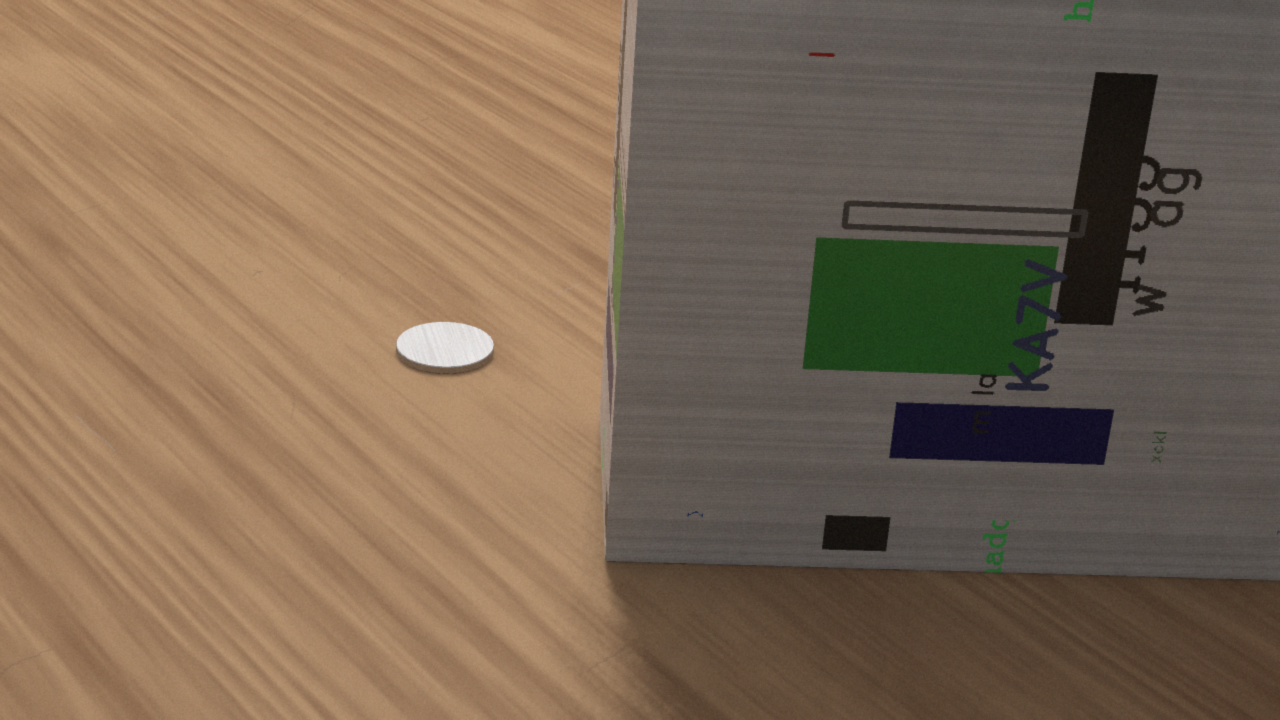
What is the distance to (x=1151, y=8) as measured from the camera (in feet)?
1.250

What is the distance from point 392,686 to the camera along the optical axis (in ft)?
1.287

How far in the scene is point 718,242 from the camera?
0.400m

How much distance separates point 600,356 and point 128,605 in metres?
0.145

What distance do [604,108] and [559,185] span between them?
6.4 cm

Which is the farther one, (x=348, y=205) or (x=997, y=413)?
(x=348, y=205)

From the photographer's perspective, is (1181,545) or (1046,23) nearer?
(1046,23)

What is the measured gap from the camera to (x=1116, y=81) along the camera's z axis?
1.271 feet

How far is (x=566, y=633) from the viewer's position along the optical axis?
41.1cm

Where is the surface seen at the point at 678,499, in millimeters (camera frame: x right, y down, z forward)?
(8, 28, 426)

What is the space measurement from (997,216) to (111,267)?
248 millimetres

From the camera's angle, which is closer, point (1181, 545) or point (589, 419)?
point (1181, 545)

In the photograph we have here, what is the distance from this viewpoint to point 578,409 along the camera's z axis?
49.0 centimetres

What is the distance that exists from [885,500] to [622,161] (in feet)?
0.285

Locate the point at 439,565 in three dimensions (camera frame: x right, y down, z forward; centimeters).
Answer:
(-4.1, 4.2, 42.9)

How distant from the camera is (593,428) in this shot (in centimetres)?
48.2

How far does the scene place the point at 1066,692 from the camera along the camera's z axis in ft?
1.321

